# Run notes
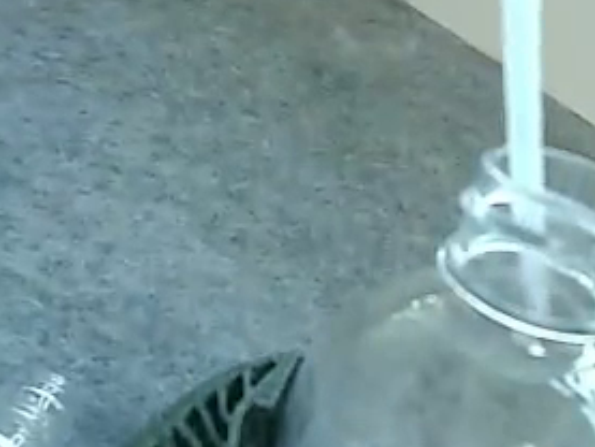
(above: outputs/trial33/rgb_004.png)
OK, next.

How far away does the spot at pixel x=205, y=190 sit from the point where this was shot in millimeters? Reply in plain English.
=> The spot at pixel x=205, y=190 is at a depth of 338 millimeters.
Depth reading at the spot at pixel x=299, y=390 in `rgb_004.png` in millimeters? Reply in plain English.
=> The range from the camera to the spot at pixel x=299, y=390 in `rgb_004.png` is 113 millimeters.
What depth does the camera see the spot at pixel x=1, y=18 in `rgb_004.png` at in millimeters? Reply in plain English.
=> The z-distance from the camera to the spot at pixel x=1, y=18 in `rgb_004.png` is 379 millimeters.
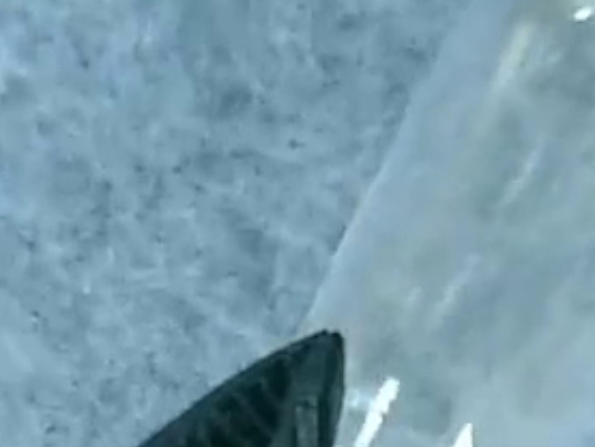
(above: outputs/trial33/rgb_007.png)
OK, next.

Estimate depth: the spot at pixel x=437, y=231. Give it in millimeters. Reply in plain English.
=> The spot at pixel x=437, y=231 is at a depth of 150 millimeters.
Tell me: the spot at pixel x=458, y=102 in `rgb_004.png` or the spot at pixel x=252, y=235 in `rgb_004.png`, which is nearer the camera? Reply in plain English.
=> Of the spot at pixel x=458, y=102 in `rgb_004.png` and the spot at pixel x=252, y=235 in `rgb_004.png`, the one in front from the camera's view is the spot at pixel x=252, y=235 in `rgb_004.png`.
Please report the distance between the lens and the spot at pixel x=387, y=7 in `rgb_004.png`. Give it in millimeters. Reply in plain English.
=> The range from the camera to the spot at pixel x=387, y=7 in `rgb_004.png` is 494 millimeters.
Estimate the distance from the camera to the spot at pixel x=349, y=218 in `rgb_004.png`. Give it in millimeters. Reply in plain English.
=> The spot at pixel x=349, y=218 in `rgb_004.png` has a depth from the camera of 350 millimeters.
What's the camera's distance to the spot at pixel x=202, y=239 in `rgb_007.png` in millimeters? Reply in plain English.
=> The scene depth at the spot at pixel x=202, y=239 in `rgb_007.png` is 157 millimeters.
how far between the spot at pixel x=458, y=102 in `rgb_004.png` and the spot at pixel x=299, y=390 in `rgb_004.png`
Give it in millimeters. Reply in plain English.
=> Between the spot at pixel x=458, y=102 in `rgb_004.png` and the spot at pixel x=299, y=390 in `rgb_004.png`, the distance is 346 millimeters.
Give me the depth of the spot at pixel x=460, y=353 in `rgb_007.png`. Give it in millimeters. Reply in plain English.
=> The spot at pixel x=460, y=353 in `rgb_007.png` has a depth from the camera of 154 millimeters.
